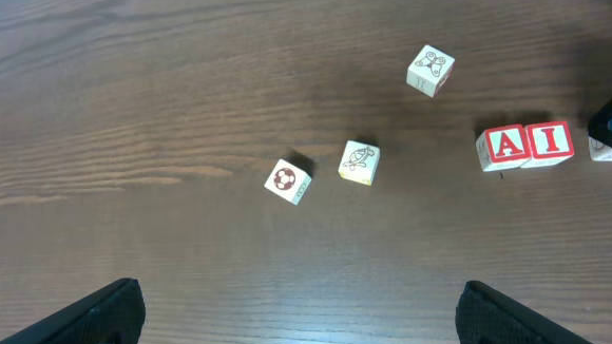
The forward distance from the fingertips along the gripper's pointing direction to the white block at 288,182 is 0.210 meters.
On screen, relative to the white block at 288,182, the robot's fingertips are lower.
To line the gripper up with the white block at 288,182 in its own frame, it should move 0.008 meters to the left and 0.071 meters down.
